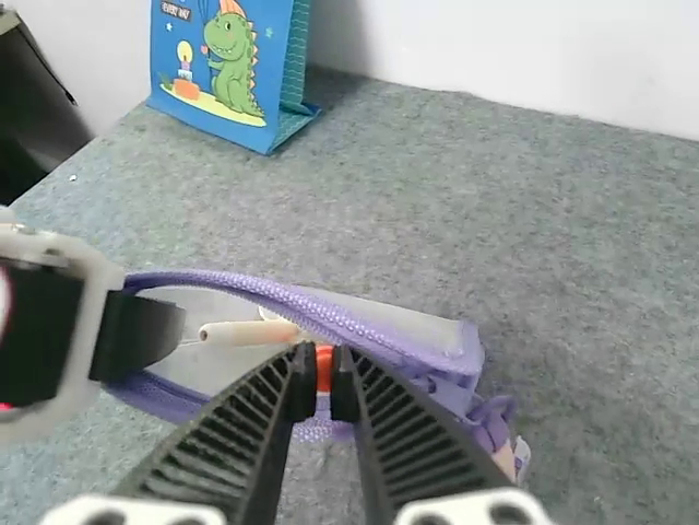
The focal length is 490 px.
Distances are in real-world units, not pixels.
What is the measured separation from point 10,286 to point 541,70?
42.2 centimetres

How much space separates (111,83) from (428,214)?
0.79 metres

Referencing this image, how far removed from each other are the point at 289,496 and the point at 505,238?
22.7cm

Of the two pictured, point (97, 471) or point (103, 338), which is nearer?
point (103, 338)

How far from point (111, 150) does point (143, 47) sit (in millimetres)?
299

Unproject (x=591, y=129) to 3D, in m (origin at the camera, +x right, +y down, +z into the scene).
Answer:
(0.194, -0.112, 0.416)

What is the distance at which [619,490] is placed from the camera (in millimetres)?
253

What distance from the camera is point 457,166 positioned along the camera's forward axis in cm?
42.1

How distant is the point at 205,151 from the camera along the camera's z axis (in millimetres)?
510

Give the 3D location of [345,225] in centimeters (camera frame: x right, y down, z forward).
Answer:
(-1.3, -3.1, 40.6)

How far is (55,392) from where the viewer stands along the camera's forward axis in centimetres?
11.9

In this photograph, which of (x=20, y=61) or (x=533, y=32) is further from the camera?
(x=20, y=61)

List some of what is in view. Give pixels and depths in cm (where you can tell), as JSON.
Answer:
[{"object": "green dinosaur", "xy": [230, 66], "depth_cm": 47.2}, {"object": "orange pen", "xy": [324, 377]}, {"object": "pouch", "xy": [377, 326]}]

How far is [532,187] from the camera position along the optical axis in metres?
0.39

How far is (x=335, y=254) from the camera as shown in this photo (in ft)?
1.28

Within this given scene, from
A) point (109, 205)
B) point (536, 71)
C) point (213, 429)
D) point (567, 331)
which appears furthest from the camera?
point (109, 205)

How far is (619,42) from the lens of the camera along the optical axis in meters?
0.37

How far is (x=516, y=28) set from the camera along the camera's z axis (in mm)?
406
